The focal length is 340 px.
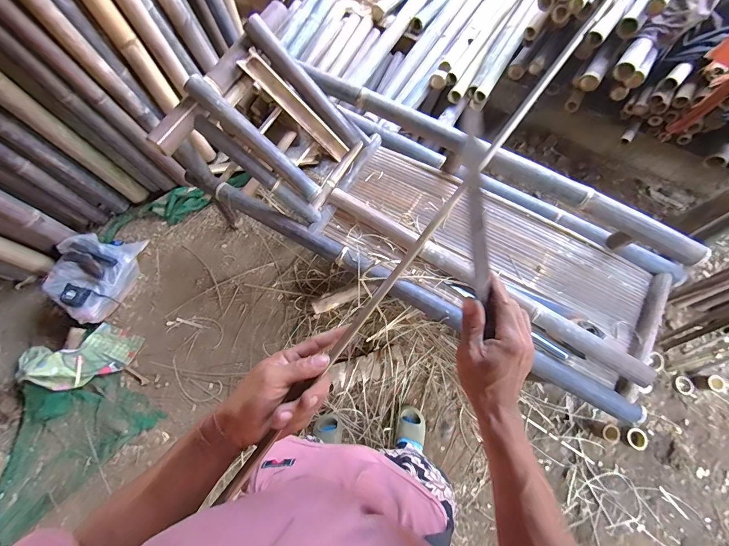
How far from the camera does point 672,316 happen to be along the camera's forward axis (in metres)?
1.43

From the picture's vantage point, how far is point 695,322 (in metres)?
1.31

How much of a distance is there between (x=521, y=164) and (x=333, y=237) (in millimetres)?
663

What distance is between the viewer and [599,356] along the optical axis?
1.06 meters

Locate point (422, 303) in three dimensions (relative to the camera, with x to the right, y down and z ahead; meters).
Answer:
(0.196, 0.101, 1.155)

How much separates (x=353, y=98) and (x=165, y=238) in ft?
3.33

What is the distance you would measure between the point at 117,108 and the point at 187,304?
2.616ft

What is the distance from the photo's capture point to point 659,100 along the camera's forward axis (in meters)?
1.33

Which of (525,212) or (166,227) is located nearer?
(525,212)

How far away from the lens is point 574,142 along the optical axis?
5.272 ft

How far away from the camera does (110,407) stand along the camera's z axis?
1.28 meters

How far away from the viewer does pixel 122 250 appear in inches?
57.88

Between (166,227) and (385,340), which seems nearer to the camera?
(385,340)

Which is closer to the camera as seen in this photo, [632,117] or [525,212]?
[525,212]

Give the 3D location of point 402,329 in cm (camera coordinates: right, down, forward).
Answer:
(15.6, 23.2, 141.2)

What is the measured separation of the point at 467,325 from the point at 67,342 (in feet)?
5.19

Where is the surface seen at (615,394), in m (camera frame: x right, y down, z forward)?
(0.739, 0.358, 1.017)

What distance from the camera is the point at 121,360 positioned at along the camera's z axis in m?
1.34

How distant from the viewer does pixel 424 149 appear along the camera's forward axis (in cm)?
130.0

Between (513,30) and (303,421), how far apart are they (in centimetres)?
184.1

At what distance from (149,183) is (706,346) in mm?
2369

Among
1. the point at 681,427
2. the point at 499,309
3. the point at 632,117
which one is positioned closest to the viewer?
the point at 499,309

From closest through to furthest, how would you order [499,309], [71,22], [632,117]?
[499,309], [71,22], [632,117]
